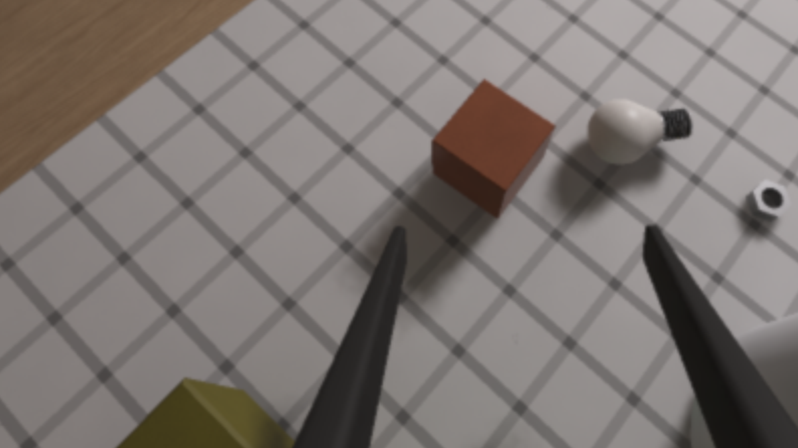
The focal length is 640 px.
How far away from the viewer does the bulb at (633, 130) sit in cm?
22.9
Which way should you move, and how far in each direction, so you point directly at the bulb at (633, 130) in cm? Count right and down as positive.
+4.1, -1.5
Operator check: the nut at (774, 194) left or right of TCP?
right
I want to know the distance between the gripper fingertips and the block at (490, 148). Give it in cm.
3.9
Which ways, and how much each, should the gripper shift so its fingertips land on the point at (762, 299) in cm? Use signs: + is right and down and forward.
+8.8, +4.2, +2.9
